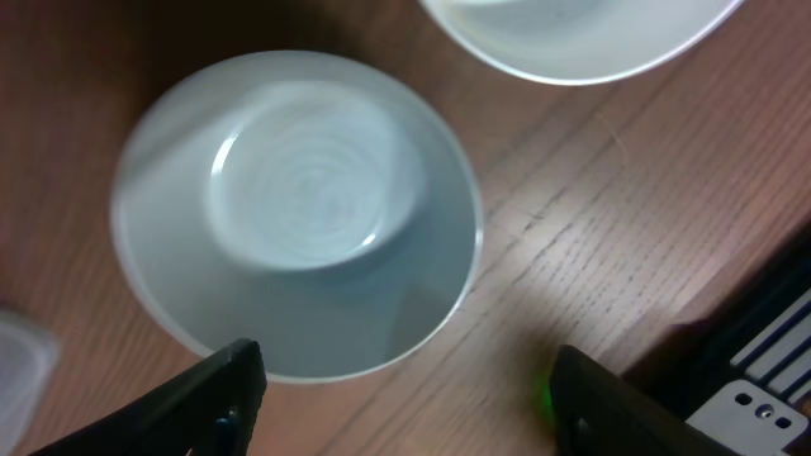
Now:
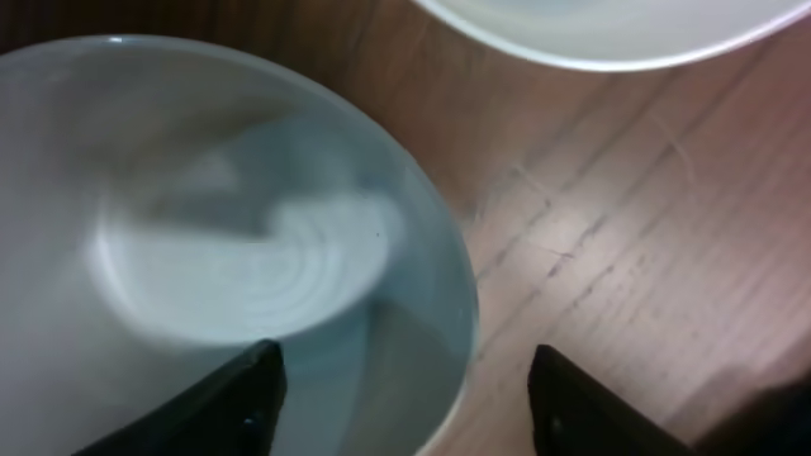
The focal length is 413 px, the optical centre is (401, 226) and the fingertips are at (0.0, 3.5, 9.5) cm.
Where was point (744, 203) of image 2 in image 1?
[662, 182]
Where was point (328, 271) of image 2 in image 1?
[369, 219]
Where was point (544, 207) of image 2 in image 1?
[523, 178]
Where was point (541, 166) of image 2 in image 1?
[523, 148]
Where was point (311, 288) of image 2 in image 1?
[356, 230]
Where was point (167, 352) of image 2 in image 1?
[247, 275]
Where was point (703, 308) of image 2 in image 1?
[636, 259]
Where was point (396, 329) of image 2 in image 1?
[415, 263]
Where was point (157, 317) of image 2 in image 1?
[240, 240]
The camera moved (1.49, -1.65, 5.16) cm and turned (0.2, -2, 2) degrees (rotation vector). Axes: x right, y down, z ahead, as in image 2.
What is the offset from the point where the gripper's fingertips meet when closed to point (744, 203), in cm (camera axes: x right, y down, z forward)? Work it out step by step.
In image 1: (662, 182)
Lens distortion: small
With the camera's turn undone = (662, 182) rotated by (-0.2, 2, -2) degrees = (681, 173)
Parallax in x = 681 - 744 = -63 px
Pixels from centre = 681 - 401 = 280 px
Depth = (focal length * move right - pixels from centre * move ahead) / parallax = (413 * 1.49 - 280 * 5.16) / (-63) = (615.37 - 1444.8) / (-63) = -829.43 / (-63) = 13.2 cm
Right of the camera = (x - centre x) * depth / focal length = (744 - 401) * 13.2 / 413 = 11.0 cm
Down from the camera = (y - centre y) * depth / focal length = (203 - 226) * 13.2 / 413 = -0.7 cm
Offset = (right, down, depth) - fingertips = (11.0, -0.7, 13.2) - (0.0, 3.5, 9.5) = (11.0, -4.2, 3.7) cm
Between the fingers? no
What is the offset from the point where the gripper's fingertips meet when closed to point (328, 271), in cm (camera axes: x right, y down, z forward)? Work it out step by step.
In image 1: (369, 219)
Lens distortion: small
With the camera's turn undone = (369, 219) rotated by (-0.2, 2, -2) degrees = (383, 221)
Parallax in x = 383 - 328 = 55 px
Pixels from centre = 383 - 401 = -18 px
Depth = (focal length * move right - pixels from centre * move ahead) / parallax = (413 * 1.49 - (-18) * 5.16) / 55 = (615.37 - (-92.88)) / 55 = 708.25 / 55 = 12.9 cm
Right of the camera = (x - centre x) * depth / focal length = (328 - 401) * 12.9 / 413 = -2.3 cm
Down from the camera = (y - centre y) * depth / focal length = (271 - 226) * 12.9 / 413 = 1.4 cm
Offset = (right, down, depth) - fingertips = (-2.3, 1.4, 12.9) - (0.0, 3.5, 9.5) = (-2.3, -2.1, 3.4) cm
Between the fingers? no
